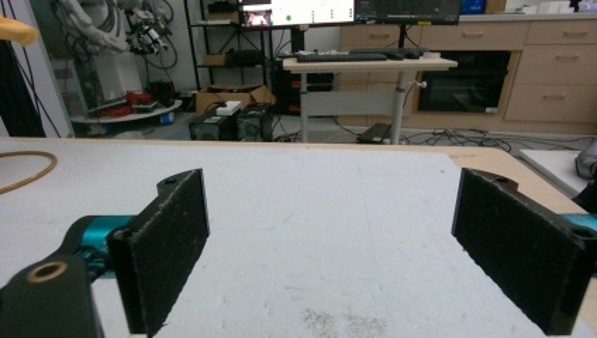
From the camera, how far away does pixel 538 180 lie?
39.9cm

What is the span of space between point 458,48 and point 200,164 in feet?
7.969

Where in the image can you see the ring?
[28, 169]

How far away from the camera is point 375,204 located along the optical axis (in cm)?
31.6

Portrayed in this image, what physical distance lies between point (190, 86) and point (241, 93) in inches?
41.17

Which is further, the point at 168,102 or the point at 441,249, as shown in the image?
the point at 168,102

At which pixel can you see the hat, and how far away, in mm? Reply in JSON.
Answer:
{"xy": [16, 28], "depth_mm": 328}

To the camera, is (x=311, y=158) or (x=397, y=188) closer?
(x=397, y=188)

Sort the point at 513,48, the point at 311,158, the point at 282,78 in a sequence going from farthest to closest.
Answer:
the point at 282,78 > the point at 513,48 > the point at 311,158

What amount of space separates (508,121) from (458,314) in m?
2.736

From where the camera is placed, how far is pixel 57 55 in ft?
8.656

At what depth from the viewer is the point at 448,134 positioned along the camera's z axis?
8.012 feet

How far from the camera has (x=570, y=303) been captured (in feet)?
0.208

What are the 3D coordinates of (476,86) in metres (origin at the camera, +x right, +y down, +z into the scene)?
(1.389, -0.639, 2.372)

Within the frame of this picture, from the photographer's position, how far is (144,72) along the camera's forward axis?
322.5 centimetres

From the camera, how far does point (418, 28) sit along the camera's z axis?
7.349ft

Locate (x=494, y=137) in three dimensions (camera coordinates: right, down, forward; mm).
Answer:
(1549, -247, 2399)

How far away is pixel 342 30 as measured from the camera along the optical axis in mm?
2362

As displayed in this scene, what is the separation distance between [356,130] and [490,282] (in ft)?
7.868
